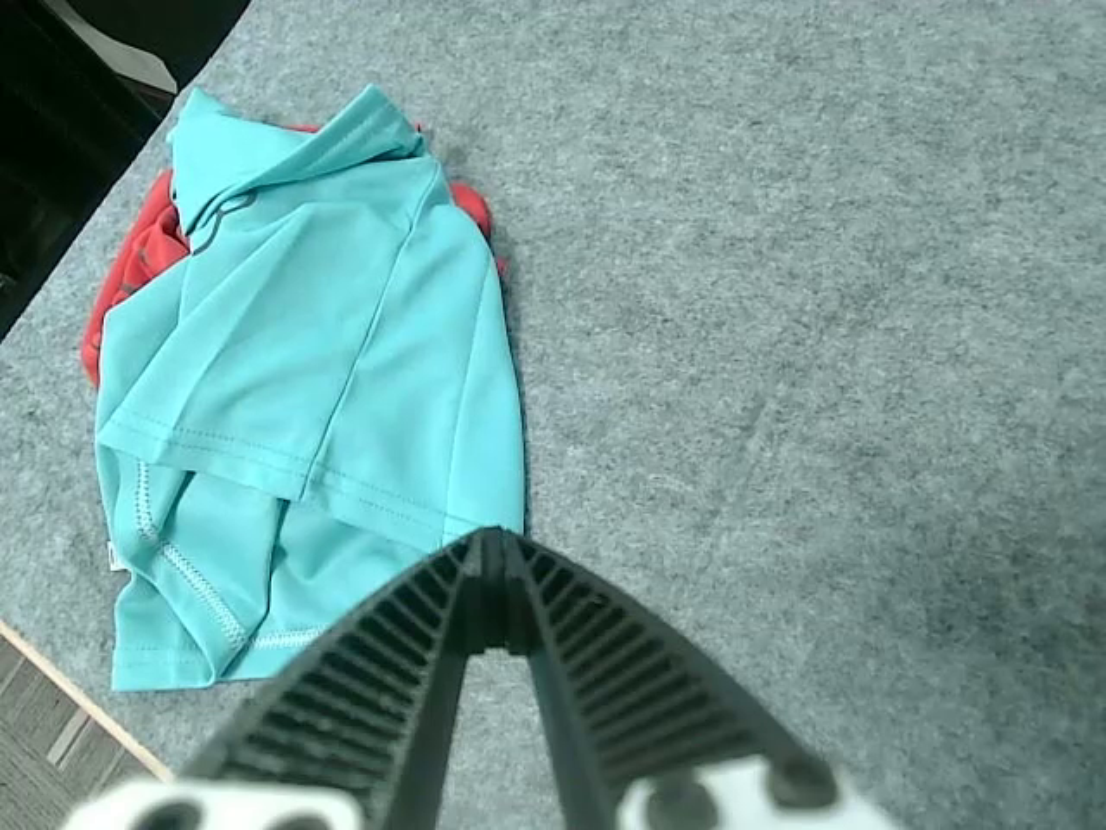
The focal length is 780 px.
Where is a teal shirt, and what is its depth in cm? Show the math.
Position in the image: (313, 346)
Endpoints: (96, 398), (512, 360)
Size in pixels = sqrt((512 - 96)^2 + (398 - 360)^2) = 418 px
Real size ≈ 17.2 cm
Depth = focal length * real size / size in pixels = 780 * 17.2 / 418 = 32.1 cm
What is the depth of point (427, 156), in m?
0.354
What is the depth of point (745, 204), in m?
0.338
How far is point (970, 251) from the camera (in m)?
0.308
